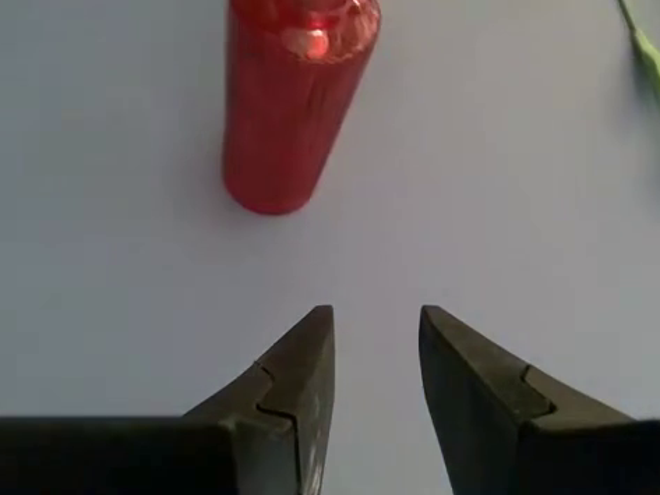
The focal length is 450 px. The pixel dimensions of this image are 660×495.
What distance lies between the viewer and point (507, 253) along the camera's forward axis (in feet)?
0.873

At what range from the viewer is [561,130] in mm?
315

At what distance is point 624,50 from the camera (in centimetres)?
36.7

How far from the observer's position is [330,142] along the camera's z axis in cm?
19.1

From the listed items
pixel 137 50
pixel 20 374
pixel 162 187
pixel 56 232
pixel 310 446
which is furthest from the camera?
pixel 137 50

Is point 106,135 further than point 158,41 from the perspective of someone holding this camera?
No

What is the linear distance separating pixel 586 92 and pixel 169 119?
29.8 cm

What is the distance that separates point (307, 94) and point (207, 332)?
0.119 metres

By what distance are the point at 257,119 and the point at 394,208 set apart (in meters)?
0.113

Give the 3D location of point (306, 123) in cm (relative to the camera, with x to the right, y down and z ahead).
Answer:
(-0.9, -4.6, 16.7)

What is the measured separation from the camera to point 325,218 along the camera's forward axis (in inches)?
9.68

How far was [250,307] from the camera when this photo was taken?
8.62 inches

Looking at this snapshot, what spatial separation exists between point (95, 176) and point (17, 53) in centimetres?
8.4

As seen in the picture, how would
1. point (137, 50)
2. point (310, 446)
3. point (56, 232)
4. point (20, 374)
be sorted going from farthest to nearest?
point (137, 50), point (56, 232), point (20, 374), point (310, 446)

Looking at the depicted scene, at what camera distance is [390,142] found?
0.275 meters

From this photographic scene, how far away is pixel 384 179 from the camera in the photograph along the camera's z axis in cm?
26.5

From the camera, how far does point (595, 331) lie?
0.855 ft

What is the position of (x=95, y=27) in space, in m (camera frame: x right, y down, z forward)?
(-0.133, -0.125, 0.255)

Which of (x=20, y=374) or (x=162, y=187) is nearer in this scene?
(x=20, y=374)

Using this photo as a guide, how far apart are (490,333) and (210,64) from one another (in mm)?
221

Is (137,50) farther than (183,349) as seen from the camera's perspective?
Yes

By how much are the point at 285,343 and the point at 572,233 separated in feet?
0.853

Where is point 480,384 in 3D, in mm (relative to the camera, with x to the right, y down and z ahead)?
(23, 21, 69)
